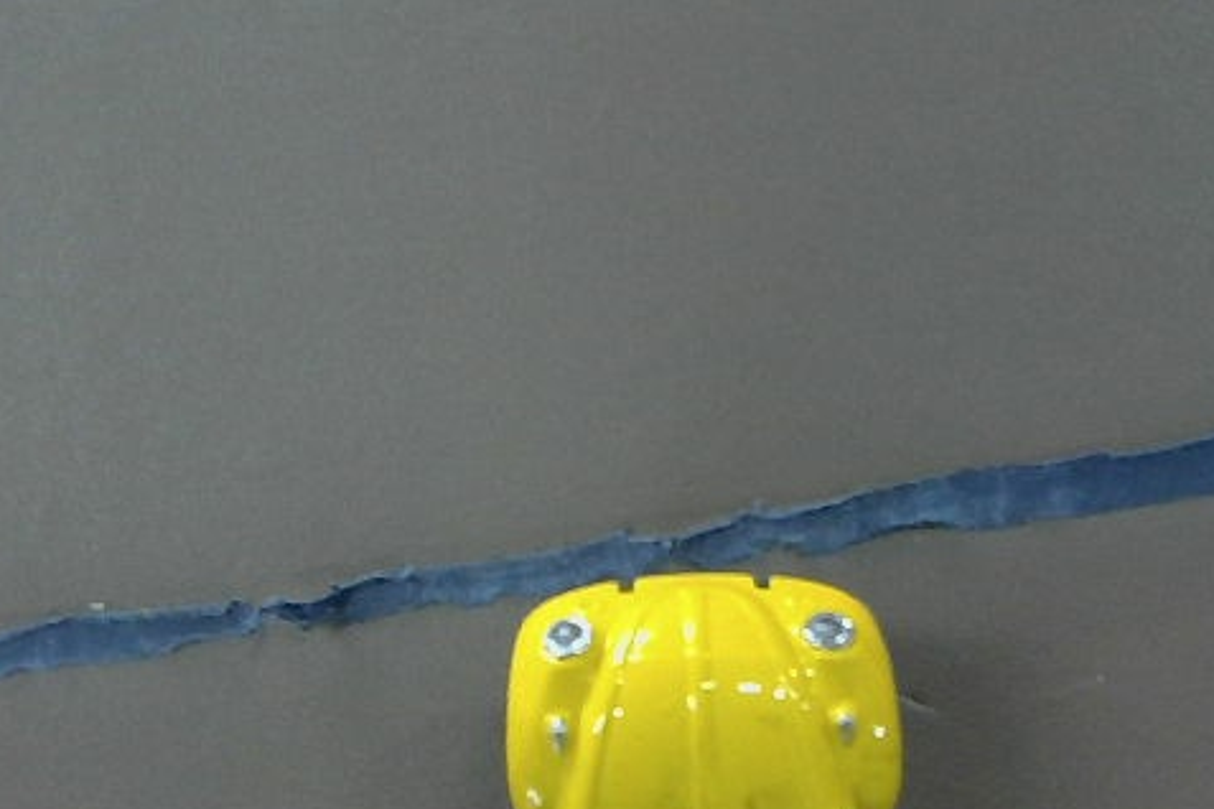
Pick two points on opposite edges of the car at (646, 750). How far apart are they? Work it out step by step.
Real span: about 4.7 cm
Edges: (507, 750), (902, 750)
Span in pixels = 902 - 507 = 395 px
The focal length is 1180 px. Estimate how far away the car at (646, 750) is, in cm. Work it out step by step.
Distance = focal length * real span / span in pixels = 1180 * 4.7 / 395 = 14.0 cm
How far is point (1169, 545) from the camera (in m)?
0.180
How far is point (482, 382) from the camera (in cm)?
19.5
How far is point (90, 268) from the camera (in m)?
0.205
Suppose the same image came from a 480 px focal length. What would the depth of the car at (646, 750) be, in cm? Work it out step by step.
Distance = focal length * real span / span in pixels = 480 * 4.7 / 395 = 5.7 cm
